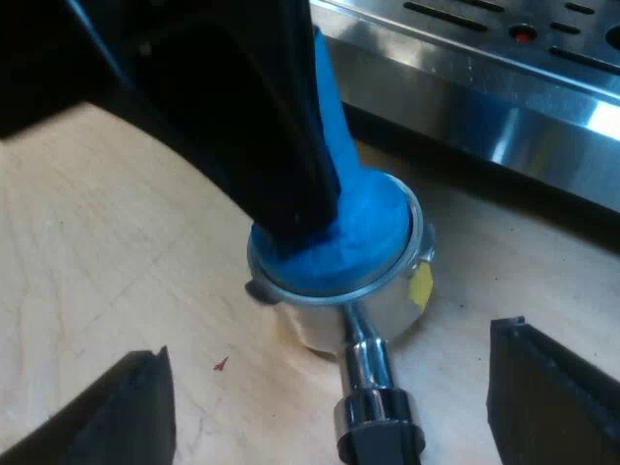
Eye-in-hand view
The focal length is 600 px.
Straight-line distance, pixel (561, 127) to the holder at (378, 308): 0.092 metres.
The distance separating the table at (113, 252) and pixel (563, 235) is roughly 0.183 metres.
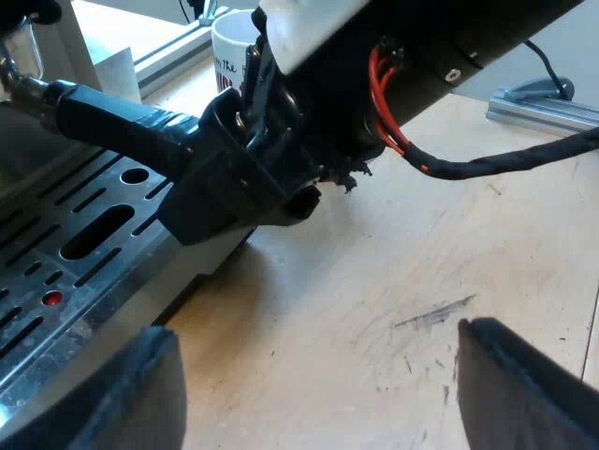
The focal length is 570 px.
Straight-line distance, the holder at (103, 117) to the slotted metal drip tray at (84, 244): 0.118 metres.
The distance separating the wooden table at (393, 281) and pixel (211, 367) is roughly 0.144 metres.
